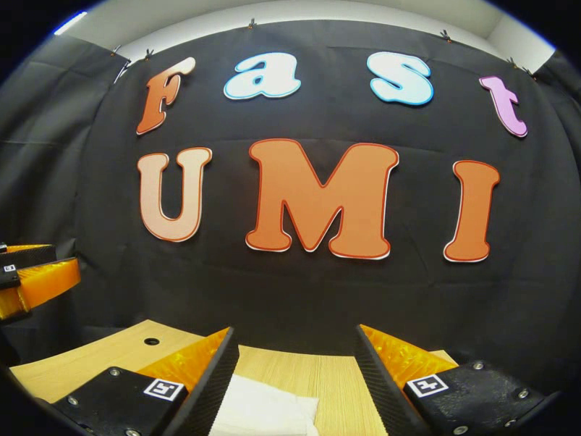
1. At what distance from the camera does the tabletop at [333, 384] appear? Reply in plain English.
40.5 centimetres, roughly.
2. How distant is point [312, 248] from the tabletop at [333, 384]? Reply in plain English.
38.0 centimetres or so.
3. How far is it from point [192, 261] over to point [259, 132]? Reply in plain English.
It comes to 40.0 centimetres.
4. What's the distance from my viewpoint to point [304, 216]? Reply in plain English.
Point [304, 216] sits about 49.4 centimetres away.
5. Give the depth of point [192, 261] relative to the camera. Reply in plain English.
I'd say 55.8 centimetres.
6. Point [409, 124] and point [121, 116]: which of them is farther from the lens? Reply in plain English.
Point [121, 116] is further away.
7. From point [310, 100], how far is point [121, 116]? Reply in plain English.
My estimate is 65.8 centimetres.
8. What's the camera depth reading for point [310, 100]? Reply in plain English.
47.7 centimetres, roughly.
